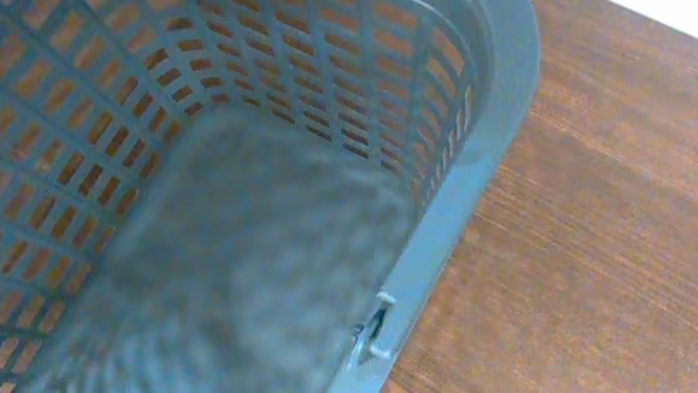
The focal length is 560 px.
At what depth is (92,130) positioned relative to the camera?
0.421 m

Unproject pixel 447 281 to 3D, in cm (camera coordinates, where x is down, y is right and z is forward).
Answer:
(7.4, 8.5, 47.7)

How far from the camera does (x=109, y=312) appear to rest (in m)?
0.474

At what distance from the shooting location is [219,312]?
1.516 feet

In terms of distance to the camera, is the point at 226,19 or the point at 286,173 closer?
the point at 226,19

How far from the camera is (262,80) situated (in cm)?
45.3

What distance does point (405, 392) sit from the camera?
0.451m

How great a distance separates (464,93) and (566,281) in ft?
0.893

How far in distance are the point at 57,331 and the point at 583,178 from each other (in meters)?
0.469

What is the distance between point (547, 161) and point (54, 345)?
45.2 cm

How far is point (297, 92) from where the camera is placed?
1.428 feet

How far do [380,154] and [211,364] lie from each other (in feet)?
0.717

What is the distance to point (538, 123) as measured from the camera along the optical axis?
513 mm

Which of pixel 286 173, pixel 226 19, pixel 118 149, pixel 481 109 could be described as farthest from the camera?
pixel 286 173

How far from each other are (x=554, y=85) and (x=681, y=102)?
115mm

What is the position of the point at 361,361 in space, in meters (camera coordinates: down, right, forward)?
(0.058, 0.004, 0.193)

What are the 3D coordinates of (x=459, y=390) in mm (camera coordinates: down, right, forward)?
(159, 91, 446)

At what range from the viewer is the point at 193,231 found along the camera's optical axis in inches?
19.22

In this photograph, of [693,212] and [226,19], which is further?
[693,212]

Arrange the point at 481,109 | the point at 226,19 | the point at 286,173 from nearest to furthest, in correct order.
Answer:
the point at 481,109, the point at 226,19, the point at 286,173

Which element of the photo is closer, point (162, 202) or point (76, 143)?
point (76, 143)

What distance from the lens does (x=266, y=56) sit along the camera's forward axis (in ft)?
1.327

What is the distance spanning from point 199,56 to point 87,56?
0.085m
